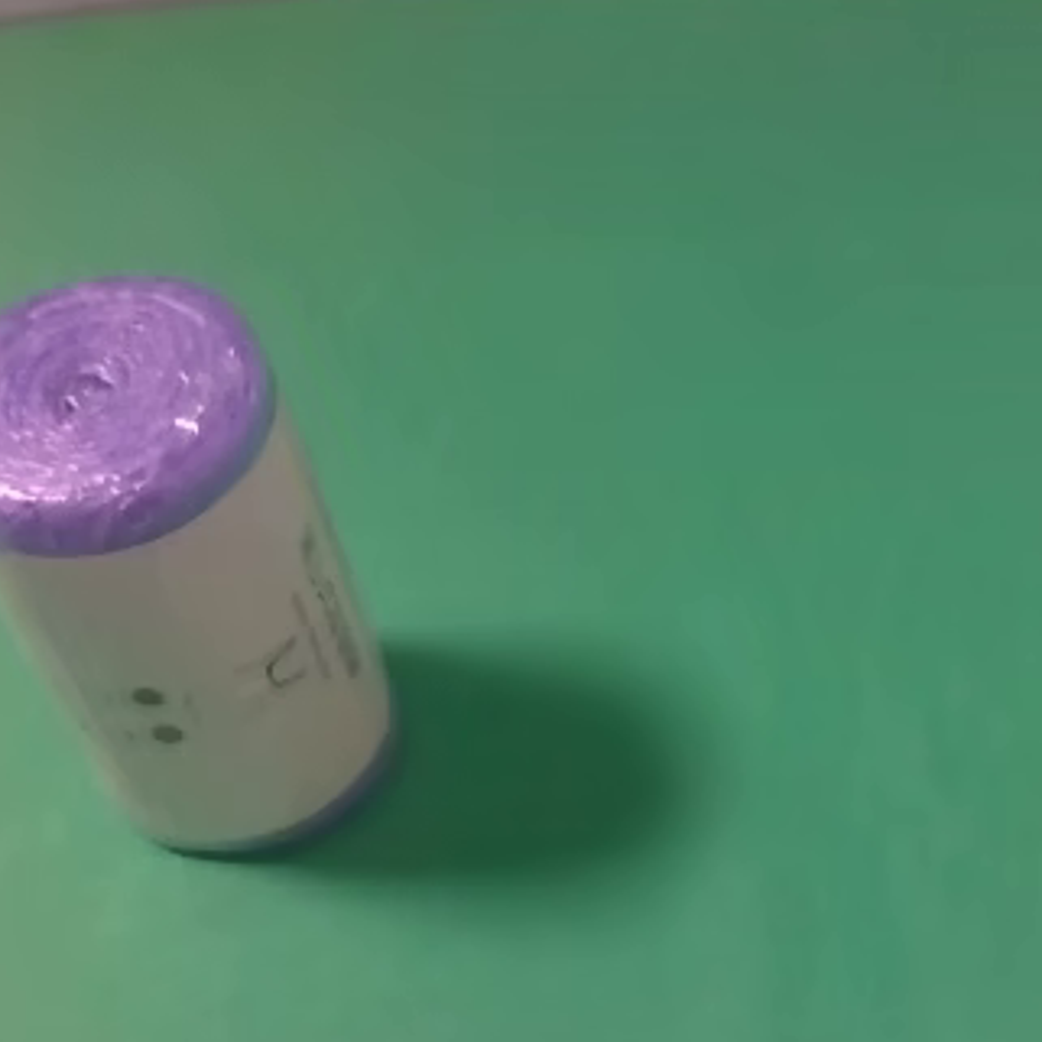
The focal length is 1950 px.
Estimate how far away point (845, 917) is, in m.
0.411
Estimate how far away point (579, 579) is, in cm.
47.9
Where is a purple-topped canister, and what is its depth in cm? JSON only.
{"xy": [105, 439], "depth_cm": 35.1}
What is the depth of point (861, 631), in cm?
46.2
